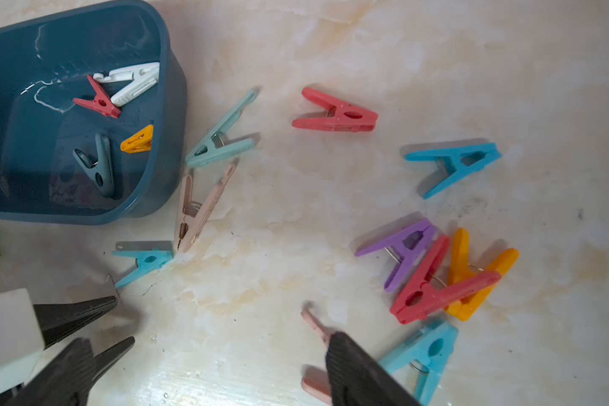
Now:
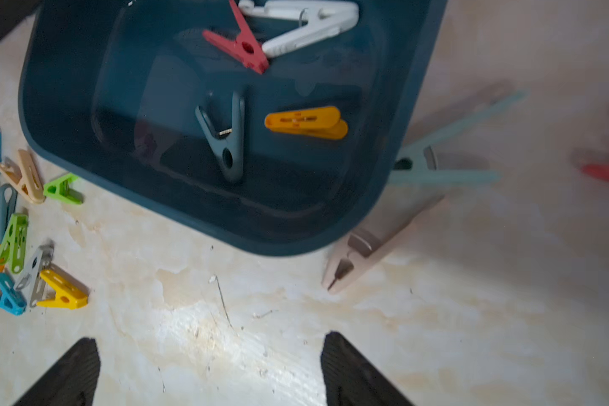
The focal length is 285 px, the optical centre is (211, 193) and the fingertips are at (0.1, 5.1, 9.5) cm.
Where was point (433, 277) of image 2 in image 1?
[241, 219]
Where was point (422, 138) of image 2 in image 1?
[210, 131]
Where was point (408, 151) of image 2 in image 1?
[203, 141]
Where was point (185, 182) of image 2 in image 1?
[77, 207]
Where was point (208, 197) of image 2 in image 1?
[94, 211]
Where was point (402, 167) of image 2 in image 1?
[203, 152]
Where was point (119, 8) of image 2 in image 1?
[13, 97]
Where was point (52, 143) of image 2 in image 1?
out of view
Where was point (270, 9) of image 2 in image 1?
[114, 76]
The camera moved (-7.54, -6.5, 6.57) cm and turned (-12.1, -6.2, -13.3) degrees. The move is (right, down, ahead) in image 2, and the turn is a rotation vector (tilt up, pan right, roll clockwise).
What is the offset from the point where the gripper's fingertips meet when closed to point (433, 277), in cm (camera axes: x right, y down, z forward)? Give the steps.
Match in image 1: (241, 219)
Lens distortion: small
Corrected for the turn = (241, 219) rotated by (12.1, 6.2, 13.3) degrees = (273, 169)
Shift in x = 273 − 433 = -160 px
Pixels from centre = 273 − 211 = 62 px
Depth = (focal length × move right − pixels from centre × move ahead) / shift = (285 × (-7.54) − 62 × 6.57) / (-160) = (-2148.9 − 407.34) / (-160) = -2556.24 / (-160) = 16.0 cm
Right of the camera ≈ 12.5 cm
Down from the camera ≈ 4.4 cm
Offset = (right, down, depth) − fingertips = (12.5, 4.4, 16.0) − (0.1, 5.1, 9.5) = (12.4, -0.7, 6.5) cm
Between the fingers? no
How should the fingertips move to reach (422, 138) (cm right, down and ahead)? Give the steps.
Match in image 1: (210, 131)
Lens distortion: small
Corrected for the turn = (210, 131) rotated by (12.1, 6.2, 13.3) degrees = (265, 69)
Shift in x = 265 − 422 = -157 px
Pixels from centre = 265 − 211 = 54 px
Depth = (focal length × move right − pixels from centre × move ahead) / shift = (285 × (-7.54) − 54 × 6.57) / (-157) = (-2148.9 − 354.78) / (-157) = -2503.68 / (-157) = 15.9 cm
Right of the camera ≈ 11.8 cm
Down from the camera ≈ -2.9 cm
Offset = (right, down, depth) − fingertips = (11.8, -2.9, 15.9) − (0.1, 5.1, 9.5) = (11.7, -8.0, 6.4) cm
Between the fingers? no
